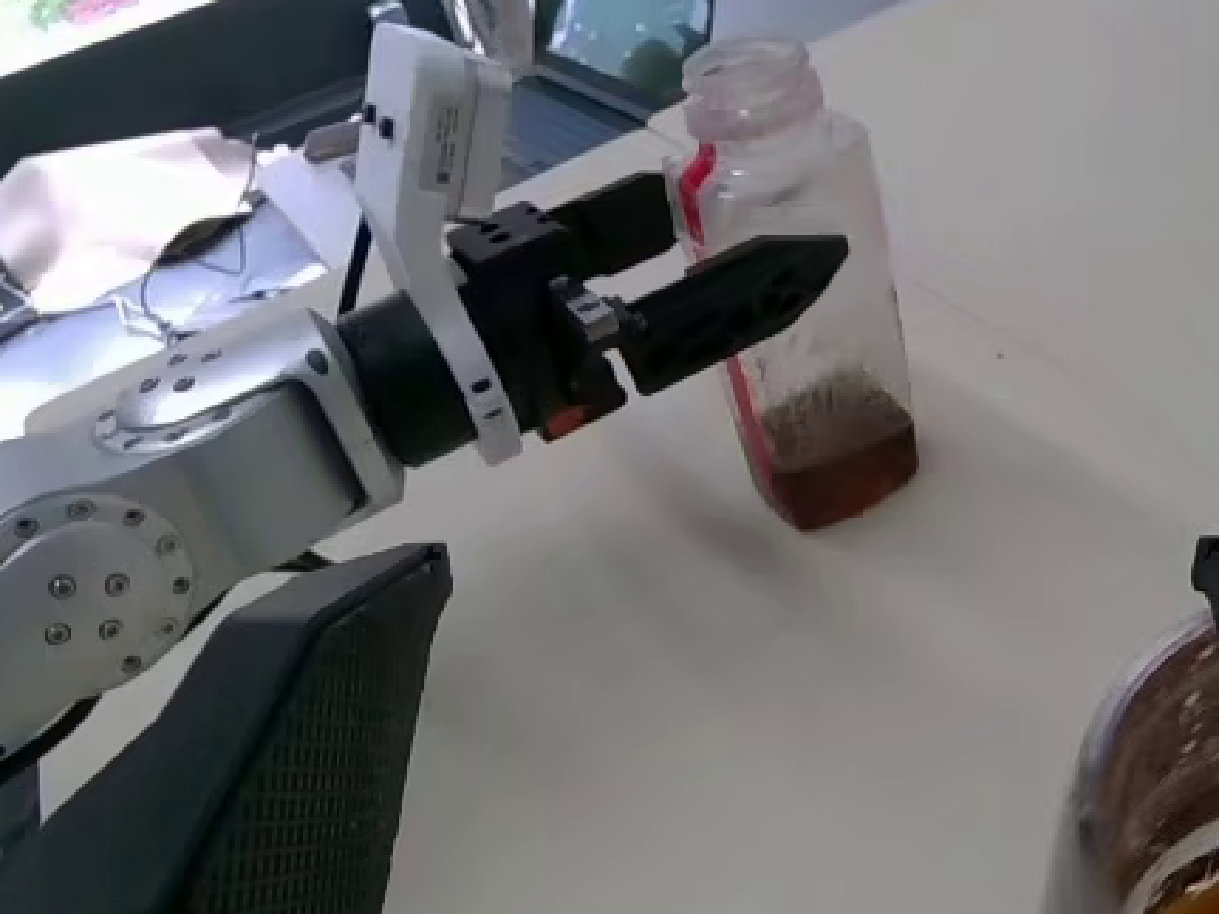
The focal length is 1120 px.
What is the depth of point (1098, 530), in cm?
35.8
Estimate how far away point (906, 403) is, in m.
0.379
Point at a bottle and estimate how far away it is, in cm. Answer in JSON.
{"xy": [779, 168], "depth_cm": 30.9}
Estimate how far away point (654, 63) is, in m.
1.022
